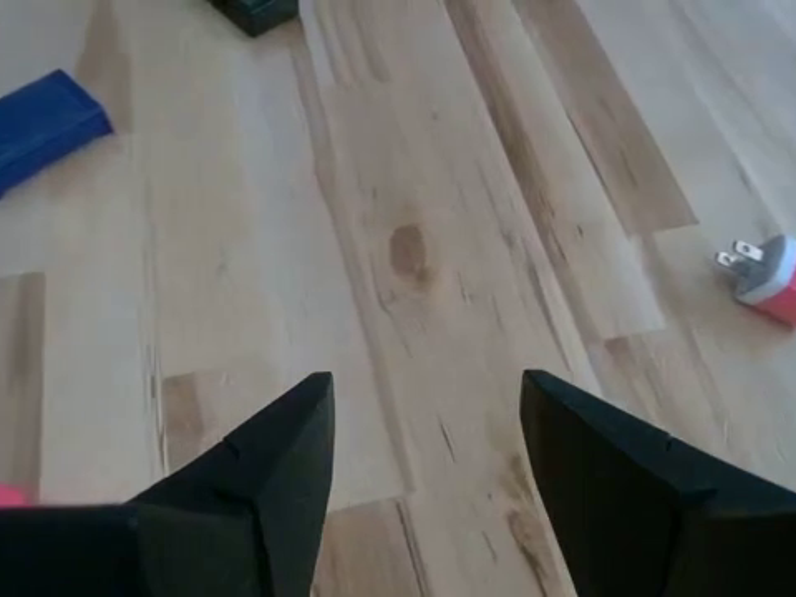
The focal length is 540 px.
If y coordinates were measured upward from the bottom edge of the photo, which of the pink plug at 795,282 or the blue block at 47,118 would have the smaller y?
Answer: the pink plug
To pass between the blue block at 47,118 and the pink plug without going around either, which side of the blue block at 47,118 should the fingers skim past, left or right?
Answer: right
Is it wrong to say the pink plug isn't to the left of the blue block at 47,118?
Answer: no
